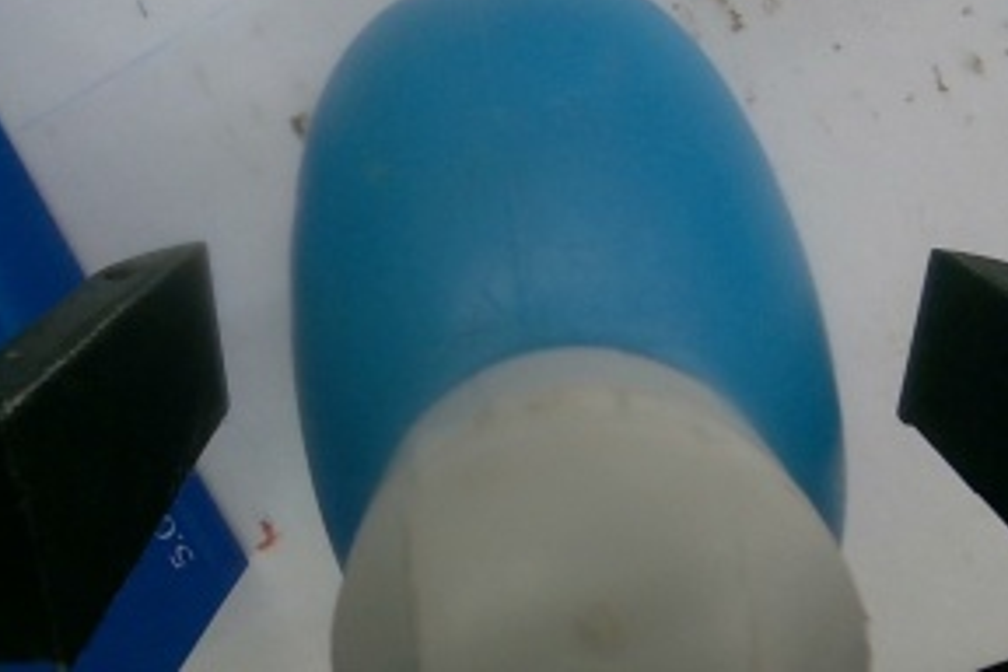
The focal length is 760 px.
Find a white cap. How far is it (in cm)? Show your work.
Pixel: (593, 537)
Endpoints: (369, 511), (813, 511)
Span in the image = 813 − 369 = 444 px
Real span ≈ 2.4 cm
Depth = focal length × real span ÷ span in the image = 760 × 2.4 ÷ 444 = 4.1 cm
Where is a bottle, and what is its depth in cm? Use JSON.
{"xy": [572, 421], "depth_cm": 4.7}
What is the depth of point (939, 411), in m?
0.092
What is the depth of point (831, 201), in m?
0.223
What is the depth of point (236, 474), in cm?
24.9
